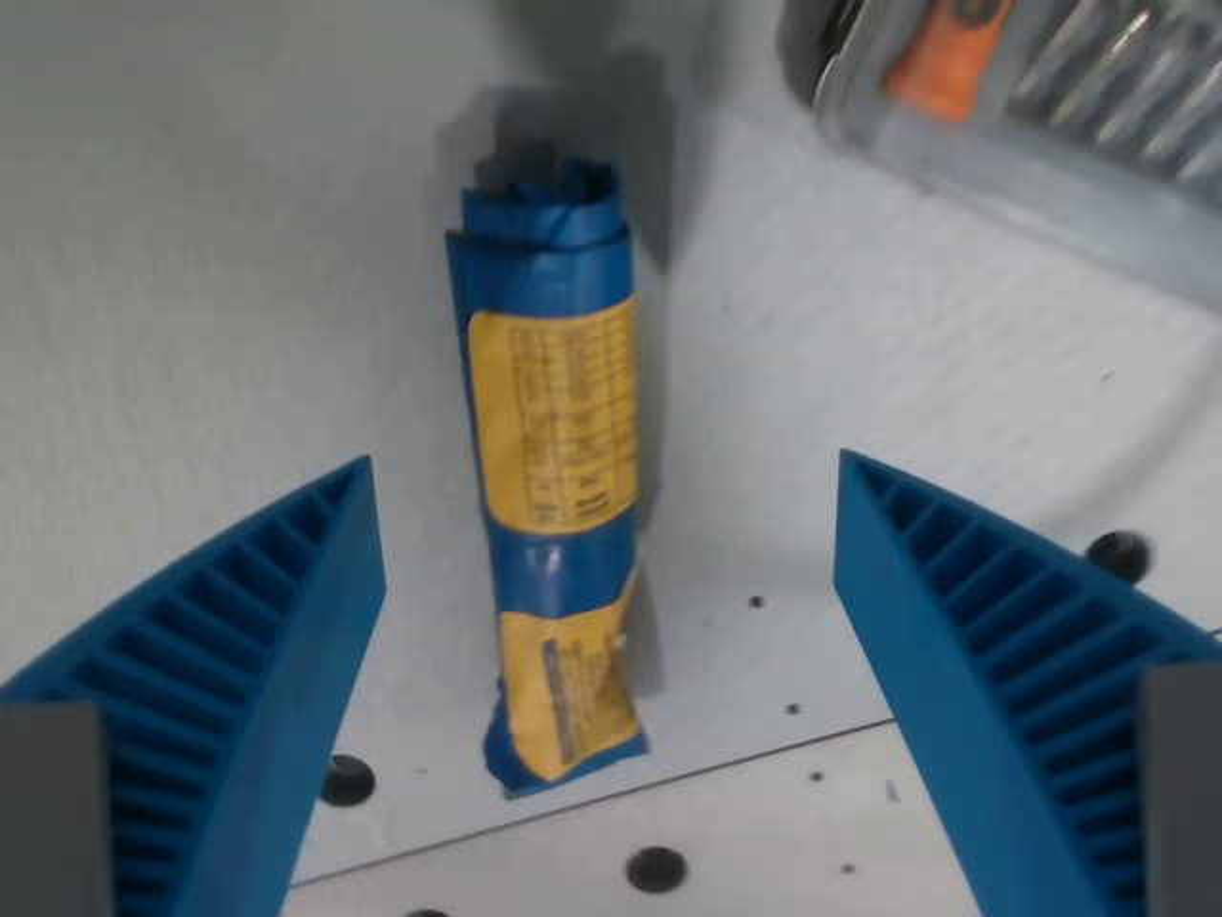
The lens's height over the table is 247 millimetres.
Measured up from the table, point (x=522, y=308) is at 32 millimetres.
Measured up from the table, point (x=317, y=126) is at 0 millimetres.
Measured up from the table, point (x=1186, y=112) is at 15 millimetres.
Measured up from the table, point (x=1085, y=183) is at 15 millimetres.
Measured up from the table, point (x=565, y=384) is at 34 millimetres.
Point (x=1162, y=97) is 15 millimetres above the table.
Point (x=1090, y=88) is 16 millimetres above the table.
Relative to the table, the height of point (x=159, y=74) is 0 millimetres.
